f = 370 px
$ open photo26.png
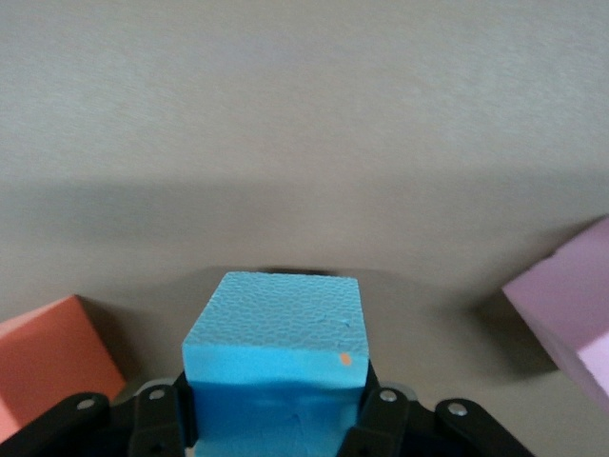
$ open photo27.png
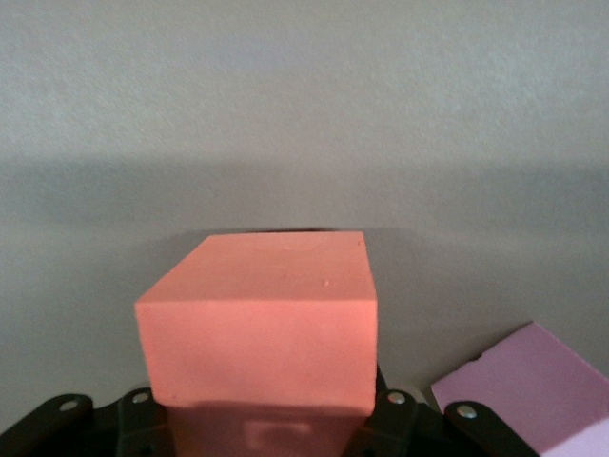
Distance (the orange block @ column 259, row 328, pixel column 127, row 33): 5 inches.
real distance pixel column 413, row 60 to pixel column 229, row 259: 4 inches.
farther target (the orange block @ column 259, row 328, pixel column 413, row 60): Pixel column 413, row 60.
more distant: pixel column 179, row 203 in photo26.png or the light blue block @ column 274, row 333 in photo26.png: Pixel column 179, row 203 in photo26.png.
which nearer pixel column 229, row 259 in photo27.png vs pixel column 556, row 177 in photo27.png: Pixel column 229, row 259 in photo27.png.
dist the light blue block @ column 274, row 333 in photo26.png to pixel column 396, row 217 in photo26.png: 3 inches.
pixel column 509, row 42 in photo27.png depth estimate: 6 inches.
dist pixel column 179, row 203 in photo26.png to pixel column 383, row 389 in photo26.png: 5 inches.
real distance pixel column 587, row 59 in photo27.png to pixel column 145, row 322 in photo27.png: 8 inches.
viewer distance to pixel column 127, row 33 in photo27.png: 6 inches.
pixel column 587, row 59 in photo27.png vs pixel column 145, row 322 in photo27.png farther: Pixel column 587, row 59 in photo27.png.
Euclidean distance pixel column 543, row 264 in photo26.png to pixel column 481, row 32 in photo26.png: 4 inches.
